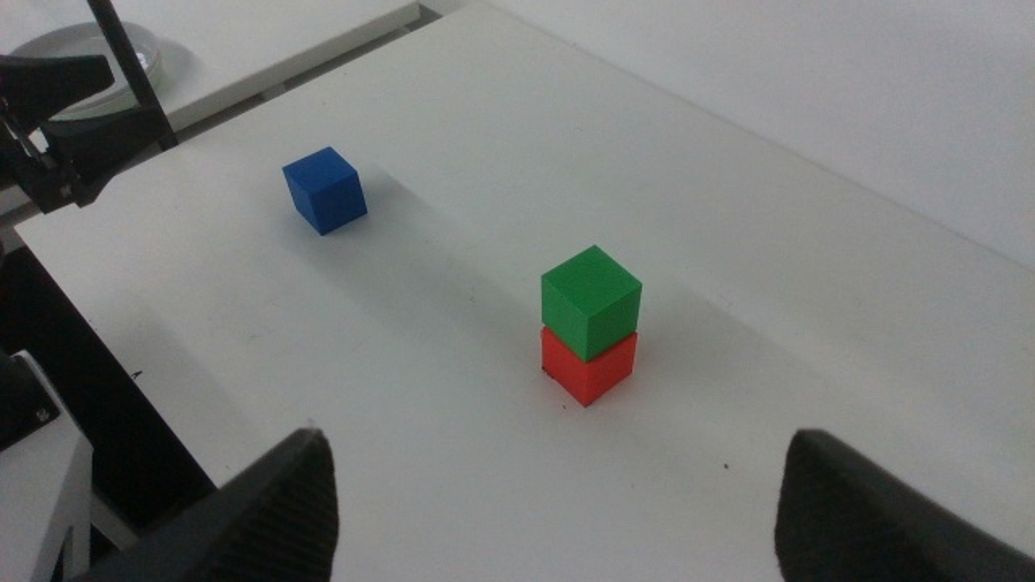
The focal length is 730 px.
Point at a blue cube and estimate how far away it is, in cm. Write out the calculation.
Pixel: (325, 189)
Edges: (310, 154), (342, 225)
Span in the image = √((342 - 310)² + (225 - 154)²) = 78 px
Real span ≈ 6.9 cm
Distance = focal length · real span / span in the image = 730 · 6.9 / 78 = 64.6 cm
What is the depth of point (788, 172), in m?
0.718
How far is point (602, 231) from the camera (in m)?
0.671
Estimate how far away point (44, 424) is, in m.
0.549
